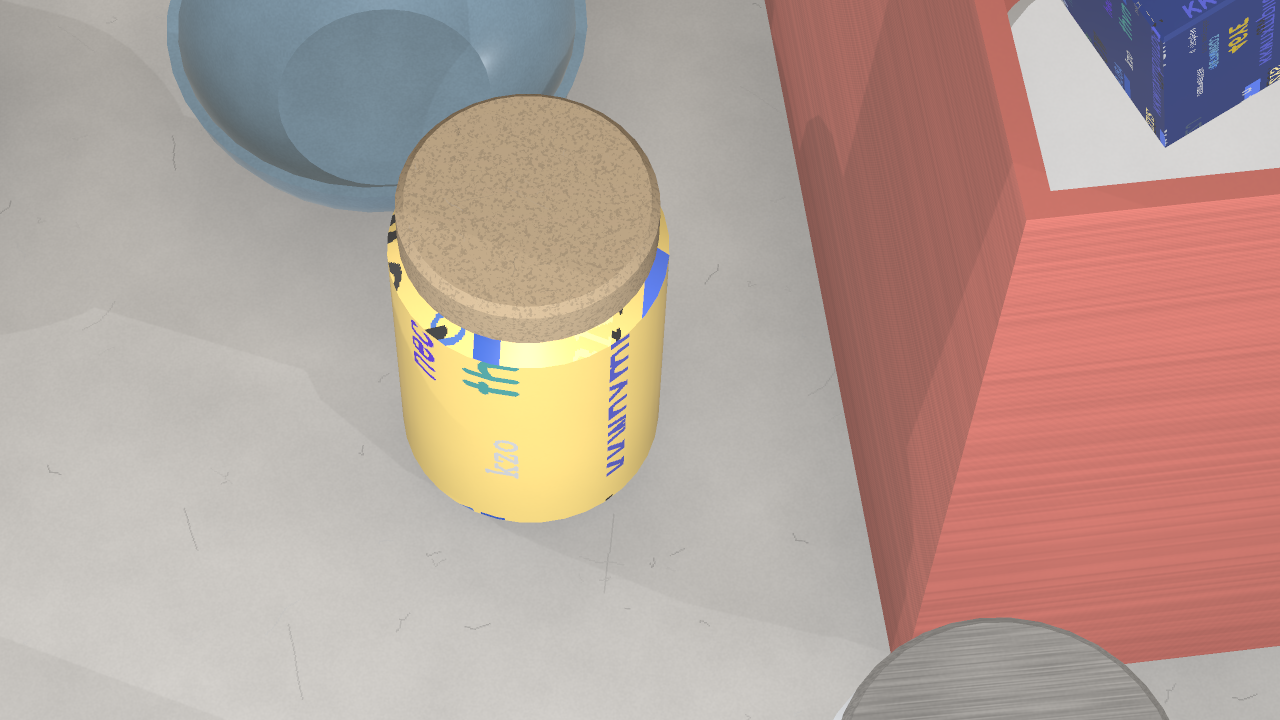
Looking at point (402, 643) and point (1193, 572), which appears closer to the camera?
point (1193, 572)

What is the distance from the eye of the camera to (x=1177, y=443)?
1.972 feet

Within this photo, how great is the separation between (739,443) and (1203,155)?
0.488 ft

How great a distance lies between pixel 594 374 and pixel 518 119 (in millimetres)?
62

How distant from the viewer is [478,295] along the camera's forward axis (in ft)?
2.074

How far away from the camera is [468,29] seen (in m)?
0.790

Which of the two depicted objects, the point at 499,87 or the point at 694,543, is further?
the point at 499,87

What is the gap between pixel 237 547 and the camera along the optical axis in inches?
28.25

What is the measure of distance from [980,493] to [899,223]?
6.6cm

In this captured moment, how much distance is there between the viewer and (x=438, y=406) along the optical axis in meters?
0.679

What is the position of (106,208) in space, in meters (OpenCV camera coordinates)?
(-0.144, -0.041, 0.766)

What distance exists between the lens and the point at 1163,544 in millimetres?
647

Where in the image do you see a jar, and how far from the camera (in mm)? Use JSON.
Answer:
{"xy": [529, 306], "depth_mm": 631}

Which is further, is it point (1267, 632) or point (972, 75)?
point (1267, 632)

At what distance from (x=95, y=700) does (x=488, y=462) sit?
0.113 metres

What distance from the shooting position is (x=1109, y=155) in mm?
656

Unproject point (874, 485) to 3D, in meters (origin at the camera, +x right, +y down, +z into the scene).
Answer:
(0.058, 0.031, 0.706)

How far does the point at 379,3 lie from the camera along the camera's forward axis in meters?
0.795
